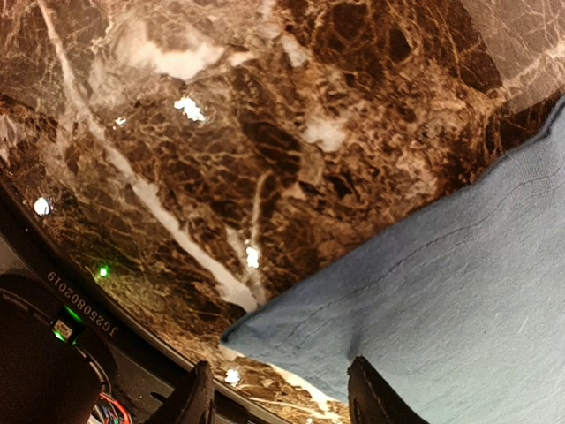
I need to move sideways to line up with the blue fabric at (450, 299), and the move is 5.6 centimeters to the right.
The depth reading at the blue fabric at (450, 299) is 8.6 centimeters.
